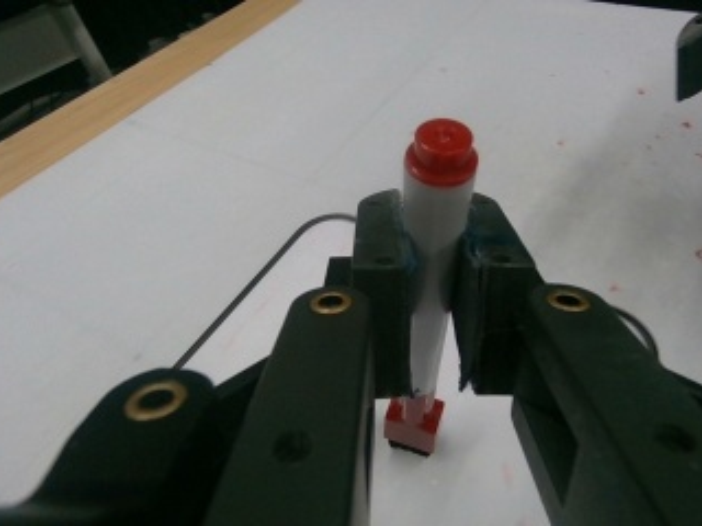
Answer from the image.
Not the length, the width: how wide is the red cap seen at (439, 154)? Use millimetres. No need to be exact. Return JSON.
Answer: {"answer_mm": 12}
